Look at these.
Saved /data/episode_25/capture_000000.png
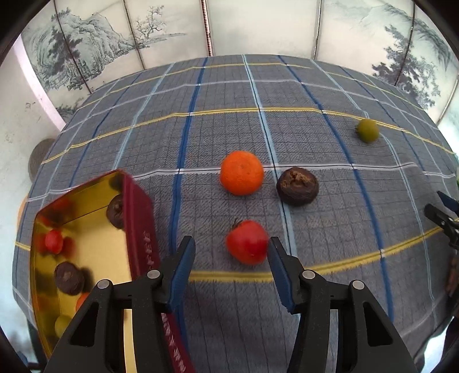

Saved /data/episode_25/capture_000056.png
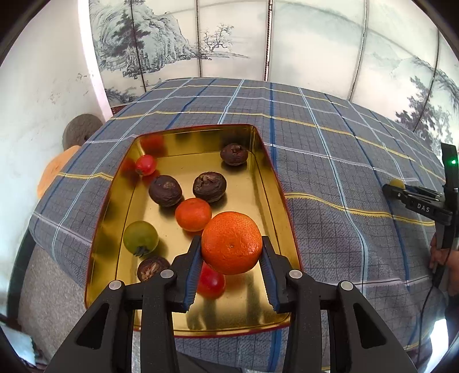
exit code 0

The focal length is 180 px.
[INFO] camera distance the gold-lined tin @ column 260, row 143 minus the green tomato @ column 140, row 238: 0.07m
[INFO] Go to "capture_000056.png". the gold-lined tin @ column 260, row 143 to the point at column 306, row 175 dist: 0.09m
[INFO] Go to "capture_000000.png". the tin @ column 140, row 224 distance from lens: 0.13m
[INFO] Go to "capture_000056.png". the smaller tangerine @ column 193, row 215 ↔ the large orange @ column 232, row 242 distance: 0.08m
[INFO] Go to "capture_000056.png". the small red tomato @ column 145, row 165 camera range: 0.22m
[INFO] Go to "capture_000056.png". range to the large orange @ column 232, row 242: 0.09m
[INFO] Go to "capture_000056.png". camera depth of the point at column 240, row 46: 0.72m
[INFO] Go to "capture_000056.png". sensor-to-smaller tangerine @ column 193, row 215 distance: 0.17m
